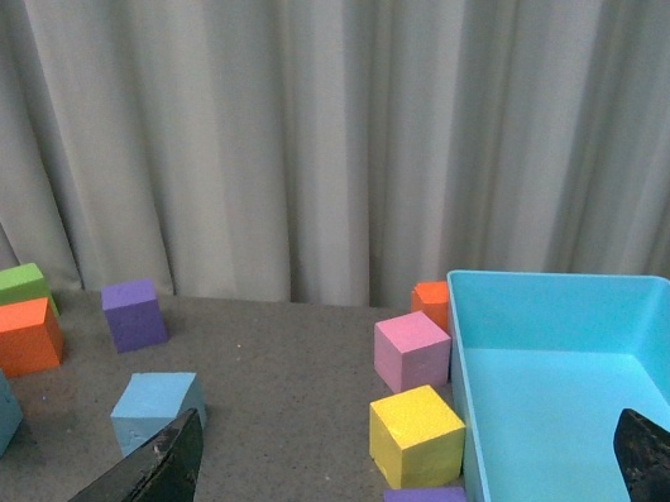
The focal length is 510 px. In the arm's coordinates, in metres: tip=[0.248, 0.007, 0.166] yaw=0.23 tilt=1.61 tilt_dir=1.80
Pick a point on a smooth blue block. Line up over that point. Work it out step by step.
Smooth blue block: pixel (156, 397)
Where the gripper would land: below the image
Offset right in the image ~ -0.190 m
Offset up in the image ~ 0.271 m
Image right, in the arm's axes = (cos(yaw), sin(yaw)) = (cos(0.23), sin(0.23)) = (0.974, 0.228)
Image up, in the arm's axes = (-sin(yaw), cos(yaw)) = (-0.228, 0.974)
Move = offset right * image right + offset up * image up = -0.190 * (0.974, 0.228) + 0.271 * (-0.228, 0.974) = (-0.247, 0.221) m
Target = tip + move = (0.248, 0.007) + (-0.247, 0.221) = (0.001, 0.228) m
Distance to move = sqrt((-0.247)**2 + 0.221**2) = 0.331 m
Already lined up (within 0.02 m)? 0.331 >= 0.02, so no
